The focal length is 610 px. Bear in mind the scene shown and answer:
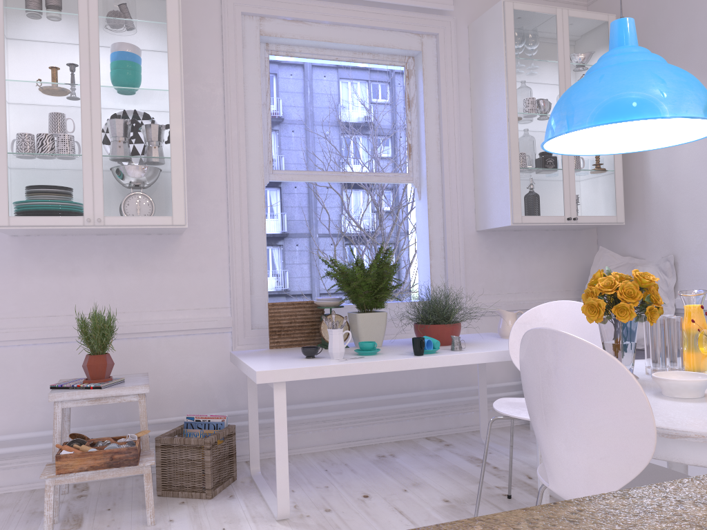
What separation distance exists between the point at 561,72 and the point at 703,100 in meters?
1.90

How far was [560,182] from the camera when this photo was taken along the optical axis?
3.63m

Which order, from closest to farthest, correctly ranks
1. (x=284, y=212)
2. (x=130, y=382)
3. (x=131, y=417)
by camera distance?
(x=130, y=382) < (x=131, y=417) < (x=284, y=212)

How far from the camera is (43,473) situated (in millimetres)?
2378

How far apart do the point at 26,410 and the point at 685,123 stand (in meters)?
3.16

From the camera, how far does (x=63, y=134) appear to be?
2.75 metres

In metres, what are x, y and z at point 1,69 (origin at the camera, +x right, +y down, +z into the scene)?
(-1.54, -0.85, 2.67)

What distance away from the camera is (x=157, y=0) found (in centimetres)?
290

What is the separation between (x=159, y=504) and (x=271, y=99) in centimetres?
227

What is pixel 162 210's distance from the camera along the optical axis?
113 inches

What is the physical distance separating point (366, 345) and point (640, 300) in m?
1.20

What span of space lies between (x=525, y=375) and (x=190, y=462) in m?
1.80

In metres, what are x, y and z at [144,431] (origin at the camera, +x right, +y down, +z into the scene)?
(-0.88, 0.71, 2.59)

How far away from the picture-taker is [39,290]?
10.0 feet

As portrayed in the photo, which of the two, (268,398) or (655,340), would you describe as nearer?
(655,340)

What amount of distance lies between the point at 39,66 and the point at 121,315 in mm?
1242

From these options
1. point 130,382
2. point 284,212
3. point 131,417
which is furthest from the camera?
point 284,212

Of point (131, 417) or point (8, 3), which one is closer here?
point (8, 3)

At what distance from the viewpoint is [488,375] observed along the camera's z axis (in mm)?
3881

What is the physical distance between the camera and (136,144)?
9.34ft

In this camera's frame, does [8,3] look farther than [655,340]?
Yes

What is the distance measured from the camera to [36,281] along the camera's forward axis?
3.05m

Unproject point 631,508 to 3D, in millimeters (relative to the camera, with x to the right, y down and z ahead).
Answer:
(154, 135, 339)
